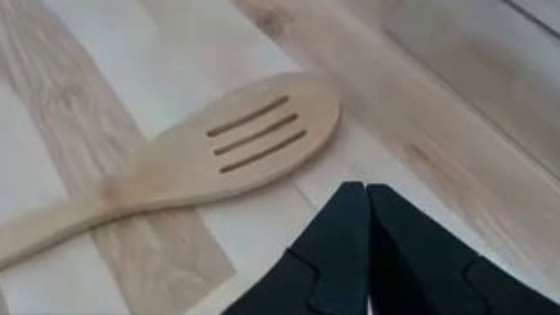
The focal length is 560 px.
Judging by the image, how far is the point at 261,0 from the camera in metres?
0.340

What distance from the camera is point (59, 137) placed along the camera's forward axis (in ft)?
1.024

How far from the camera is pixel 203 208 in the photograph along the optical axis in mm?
269

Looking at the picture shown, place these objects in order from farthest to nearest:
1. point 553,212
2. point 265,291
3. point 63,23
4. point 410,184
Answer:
1. point 63,23
2. point 410,184
3. point 553,212
4. point 265,291

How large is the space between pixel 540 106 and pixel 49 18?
306 millimetres

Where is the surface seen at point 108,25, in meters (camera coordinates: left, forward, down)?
(0.109, 0.358, -0.084)

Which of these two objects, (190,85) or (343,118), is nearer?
(343,118)

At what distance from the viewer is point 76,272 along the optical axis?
0.264 meters

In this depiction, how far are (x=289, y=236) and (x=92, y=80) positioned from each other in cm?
16.0

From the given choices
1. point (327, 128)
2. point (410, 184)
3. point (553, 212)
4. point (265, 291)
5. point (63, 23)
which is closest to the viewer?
point (265, 291)

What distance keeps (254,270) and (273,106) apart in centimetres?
8.5

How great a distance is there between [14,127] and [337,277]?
0.985 ft

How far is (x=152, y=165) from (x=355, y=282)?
0.229 metres

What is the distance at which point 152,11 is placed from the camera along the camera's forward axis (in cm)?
35.6

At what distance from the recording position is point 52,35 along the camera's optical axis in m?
0.362

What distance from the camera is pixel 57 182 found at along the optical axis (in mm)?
295

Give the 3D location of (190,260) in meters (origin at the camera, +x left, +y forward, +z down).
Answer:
(0.039, 0.255, 0.045)

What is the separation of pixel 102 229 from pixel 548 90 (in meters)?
0.223

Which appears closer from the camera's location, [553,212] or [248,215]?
[553,212]

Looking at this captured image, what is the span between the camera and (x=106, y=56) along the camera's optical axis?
1.120 feet

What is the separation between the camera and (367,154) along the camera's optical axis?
0.266 metres

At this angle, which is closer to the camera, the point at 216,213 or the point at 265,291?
the point at 265,291

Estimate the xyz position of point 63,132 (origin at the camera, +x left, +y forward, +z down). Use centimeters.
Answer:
(11.8, 31.4, -1.4)
